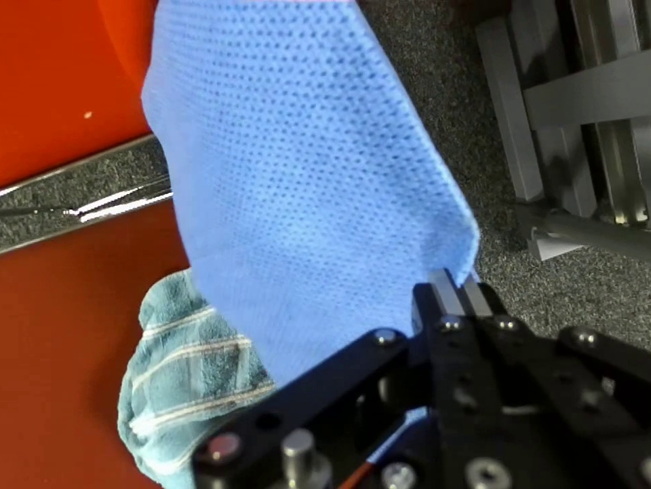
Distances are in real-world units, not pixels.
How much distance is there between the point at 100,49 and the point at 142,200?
155 millimetres

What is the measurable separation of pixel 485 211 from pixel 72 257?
30.66 inches

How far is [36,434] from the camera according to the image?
548mm

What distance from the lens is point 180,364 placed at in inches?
18.61

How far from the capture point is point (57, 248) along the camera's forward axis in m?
0.517

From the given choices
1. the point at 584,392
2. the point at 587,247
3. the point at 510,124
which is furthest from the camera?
the point at 587,247

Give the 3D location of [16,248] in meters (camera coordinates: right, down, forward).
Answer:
(-0.324, 0.005, 0.515)

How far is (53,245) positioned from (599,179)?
923 millimetres

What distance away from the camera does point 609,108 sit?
0.635 m

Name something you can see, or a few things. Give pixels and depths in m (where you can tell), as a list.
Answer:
- striped towel (196,379): 0.476 m
- cloth (310,170)

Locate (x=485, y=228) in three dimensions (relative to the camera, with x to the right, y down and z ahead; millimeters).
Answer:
(352, -35, 993)

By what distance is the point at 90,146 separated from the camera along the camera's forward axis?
0.509 metres

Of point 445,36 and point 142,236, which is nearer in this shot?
point 142,236

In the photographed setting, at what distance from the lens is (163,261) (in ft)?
1.729

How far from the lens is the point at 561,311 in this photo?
40.83 inches

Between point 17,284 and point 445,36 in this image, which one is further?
point 445,36

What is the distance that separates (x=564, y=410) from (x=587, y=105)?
0.737 metres

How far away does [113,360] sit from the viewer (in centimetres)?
53.8
